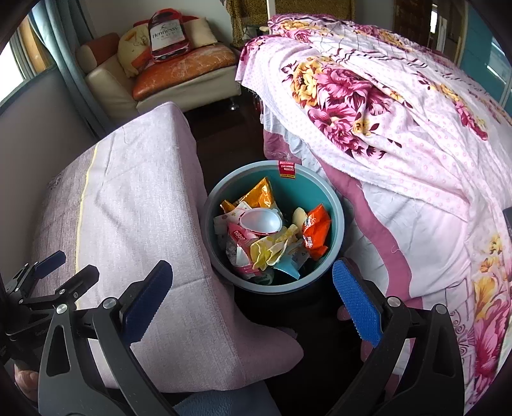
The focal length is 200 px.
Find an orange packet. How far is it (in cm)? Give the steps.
Location: (315, 233)
Edge pixels: (301, 229), (329, 233)
Size in pixels = √((329 − 301)² + (233 − 229)²) = 28 px
True size ≈ 4.7 cm
Depth = focal length × true size / size in pixels = 200 × 4.7 / 28 = 33.6 cm
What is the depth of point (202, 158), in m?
1.07
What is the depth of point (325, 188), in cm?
32.5
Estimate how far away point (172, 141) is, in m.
0.36
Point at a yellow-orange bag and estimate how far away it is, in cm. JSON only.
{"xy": [259, 195], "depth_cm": 37.8}
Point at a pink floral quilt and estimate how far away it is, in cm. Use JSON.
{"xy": [400, 122], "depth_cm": 21.3}
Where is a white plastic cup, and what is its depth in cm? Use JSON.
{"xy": [260, 220], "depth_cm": 32.9}
